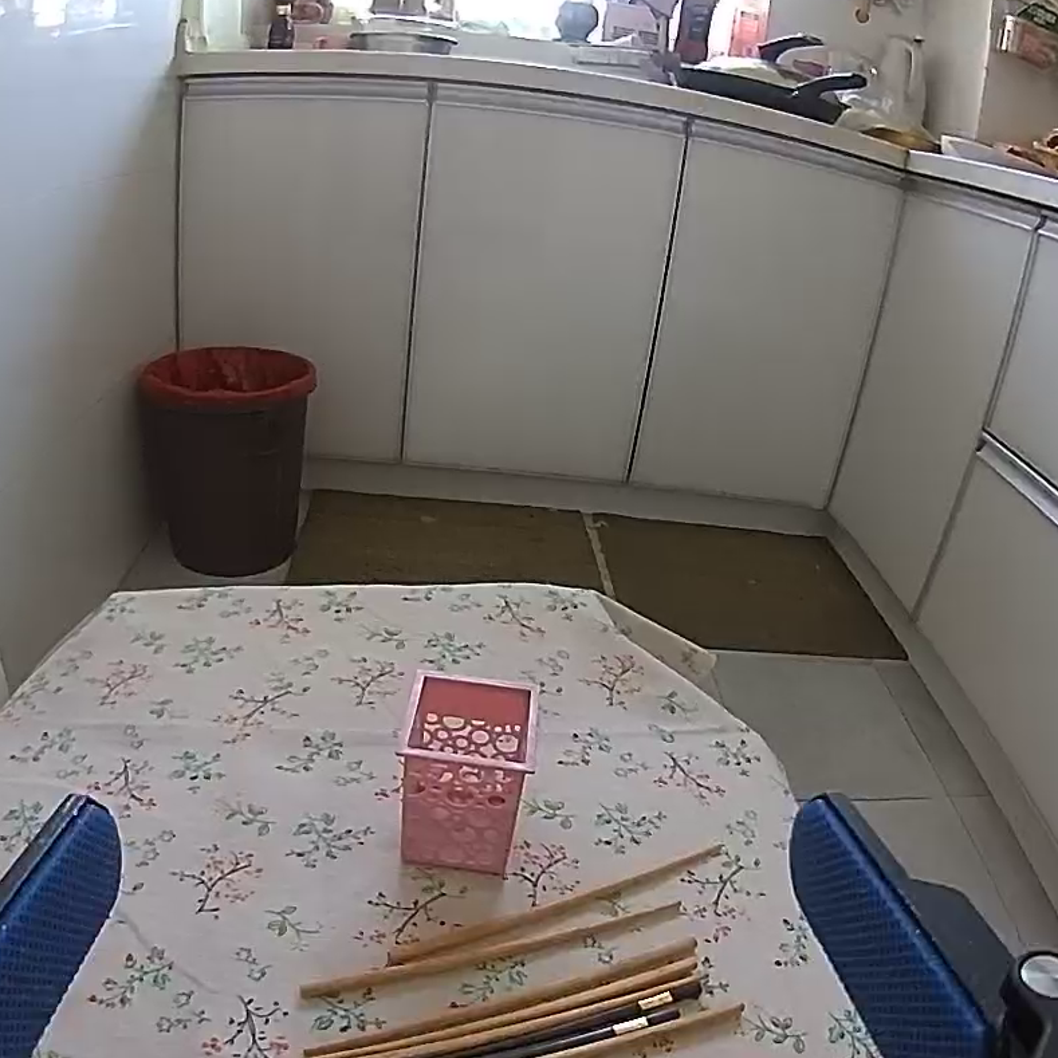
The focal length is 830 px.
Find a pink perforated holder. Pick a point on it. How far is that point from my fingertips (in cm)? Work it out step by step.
Where the fingertips would meet: at (458, 791), depth ~ 13.1 cm
Pink perforated holder: at (467, 789), depth ~ 45.6 cm
Ahead = object depth - fingertip depth = 45.6 - 13.1 = 32.5 cm
Right of the fingertips ~ 0.4 cm
Down from the fingertips ~ 8.5 cm
Straight-line distance = sqrt(ahead**2 + right**2 + down**2) = sqrt(32.5**2 + 0.4**2 + 8.5**2) = 33.6 cm
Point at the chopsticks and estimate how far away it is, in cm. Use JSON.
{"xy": [529, 1007], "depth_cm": 41.1}
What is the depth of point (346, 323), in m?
1.295
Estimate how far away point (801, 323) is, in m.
1.278
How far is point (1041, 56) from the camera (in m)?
1.080
